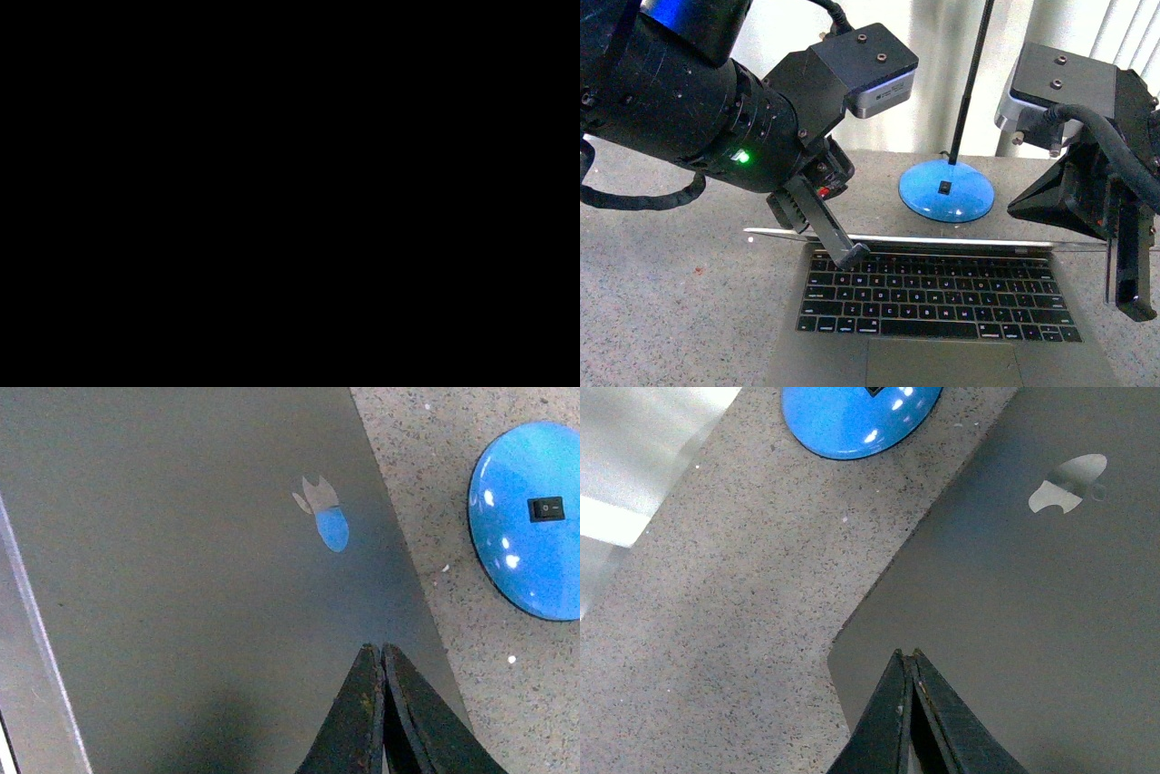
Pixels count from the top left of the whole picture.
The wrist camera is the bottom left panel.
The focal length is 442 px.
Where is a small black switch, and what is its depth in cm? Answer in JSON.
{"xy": [547, 508], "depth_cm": 27.1}
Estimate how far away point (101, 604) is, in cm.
9.5
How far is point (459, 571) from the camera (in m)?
0.283
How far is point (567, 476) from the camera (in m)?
0.295
